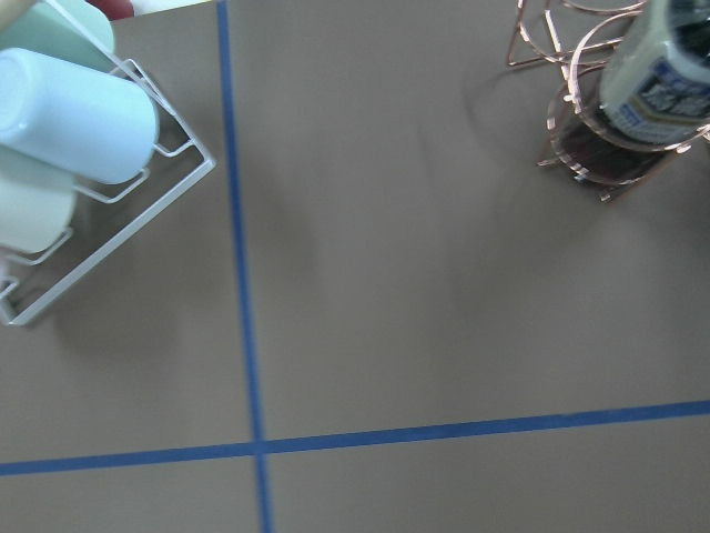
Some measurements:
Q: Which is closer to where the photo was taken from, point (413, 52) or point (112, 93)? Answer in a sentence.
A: Pretty sure it's point (112, 93).
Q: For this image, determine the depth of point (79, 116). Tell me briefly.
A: 32.3 centimeters or so.
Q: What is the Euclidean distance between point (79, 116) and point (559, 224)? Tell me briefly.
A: Close to 34.5 centimeters.
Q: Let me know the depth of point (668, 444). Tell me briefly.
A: Close to 36.4 centimeters.
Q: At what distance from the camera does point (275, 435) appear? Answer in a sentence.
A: It's roughly 40.6 centimeters from the lens.
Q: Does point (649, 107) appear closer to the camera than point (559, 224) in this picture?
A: Yes
